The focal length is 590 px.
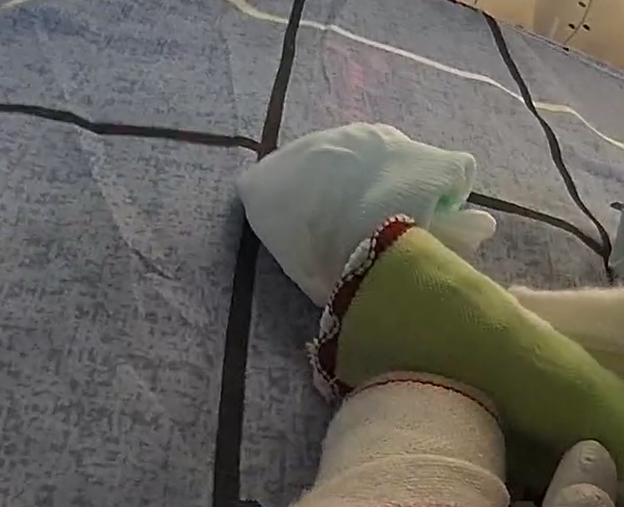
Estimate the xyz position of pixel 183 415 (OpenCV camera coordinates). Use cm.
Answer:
(-3.4, 4.1, 14.7)

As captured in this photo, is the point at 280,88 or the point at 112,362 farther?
the point at 280,88

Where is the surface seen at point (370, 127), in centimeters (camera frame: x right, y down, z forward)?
(1.8, -4.0, 18.4)

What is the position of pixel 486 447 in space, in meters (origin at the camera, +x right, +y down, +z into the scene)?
(0.036, 0.039, 0.113)

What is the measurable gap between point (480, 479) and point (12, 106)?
0.222 metres

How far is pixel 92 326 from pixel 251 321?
4.7 cm

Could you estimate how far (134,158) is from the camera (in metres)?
0.213

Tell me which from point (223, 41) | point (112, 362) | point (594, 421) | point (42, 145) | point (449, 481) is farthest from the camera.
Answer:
point (223, 41)

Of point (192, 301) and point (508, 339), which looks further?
point (192, 301)

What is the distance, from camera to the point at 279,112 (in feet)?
0.850

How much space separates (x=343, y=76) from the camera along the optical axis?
0.310 metres

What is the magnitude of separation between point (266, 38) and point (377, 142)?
0.170 meters

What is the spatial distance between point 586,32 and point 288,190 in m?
0.564

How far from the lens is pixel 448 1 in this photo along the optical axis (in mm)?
474

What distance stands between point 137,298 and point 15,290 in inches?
1.49

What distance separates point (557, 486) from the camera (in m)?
0.105

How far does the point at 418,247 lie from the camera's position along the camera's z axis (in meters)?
0.138

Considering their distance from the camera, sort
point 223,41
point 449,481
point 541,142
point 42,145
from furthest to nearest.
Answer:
point 541,142 > point 223,41 > point 42,145 > point 449,481

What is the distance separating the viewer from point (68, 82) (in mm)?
239

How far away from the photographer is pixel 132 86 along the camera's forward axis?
0.247 meters

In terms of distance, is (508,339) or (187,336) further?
(187,336)

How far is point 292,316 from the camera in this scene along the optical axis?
0.180 meters

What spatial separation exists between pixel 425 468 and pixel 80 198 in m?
0.146
